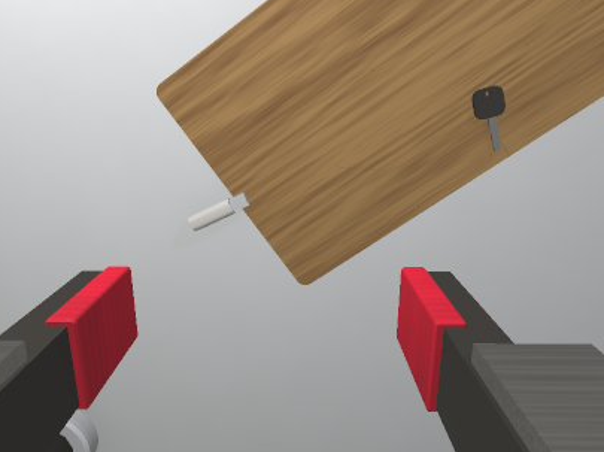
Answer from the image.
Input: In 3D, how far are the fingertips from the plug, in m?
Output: 0.236 m
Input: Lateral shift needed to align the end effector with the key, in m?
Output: 0.172 m to the right
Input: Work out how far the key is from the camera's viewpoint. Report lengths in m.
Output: 0.339 m
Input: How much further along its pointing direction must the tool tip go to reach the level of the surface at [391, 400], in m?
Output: 0.240 m
